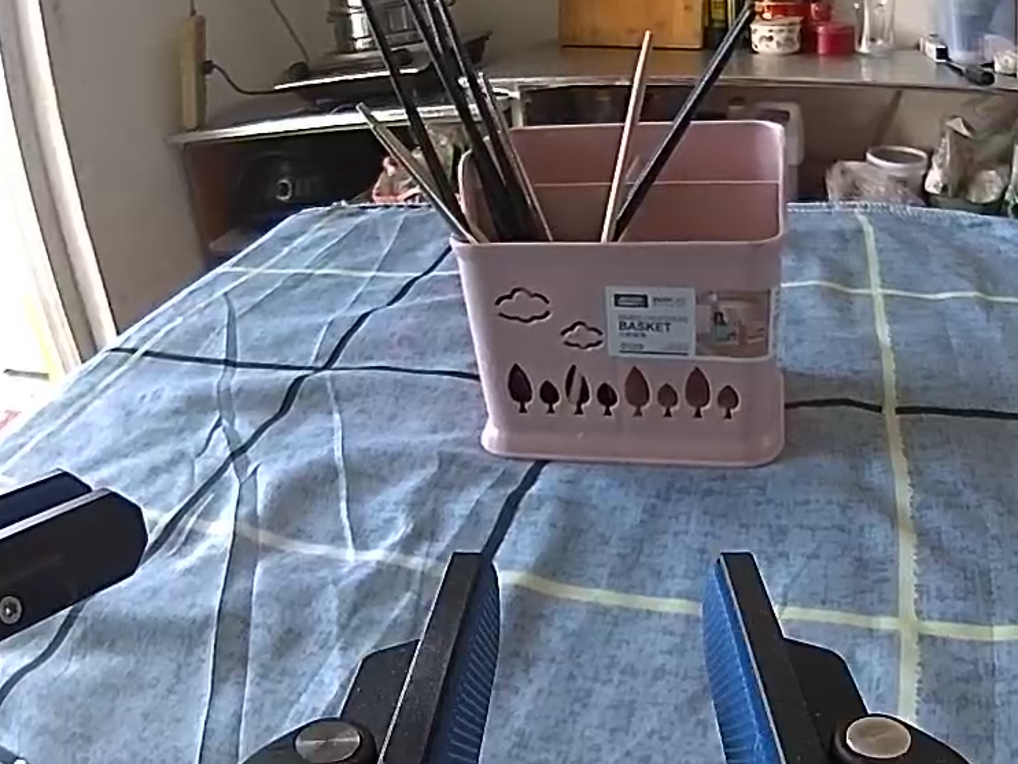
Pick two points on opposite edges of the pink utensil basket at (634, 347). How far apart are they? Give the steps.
Actual span ≈ 14.0 cm
Edges: (462, 290), (778, 294)
Span in the image = sqrt((778 - 462)^2 + (294 - 290)^2) = 316 px
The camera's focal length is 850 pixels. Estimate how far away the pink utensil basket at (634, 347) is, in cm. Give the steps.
Depth = focal length * actual span / span in the image = 850 * 14.0 / 316 = 37.7 cm
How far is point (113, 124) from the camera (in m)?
1.389
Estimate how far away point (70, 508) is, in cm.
14.0
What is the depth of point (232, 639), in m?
0.302
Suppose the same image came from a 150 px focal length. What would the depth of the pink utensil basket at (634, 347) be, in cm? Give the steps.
Depth = focal length * actual span / span in the image = 150 * 14.0 / 316 = 6.6 cm
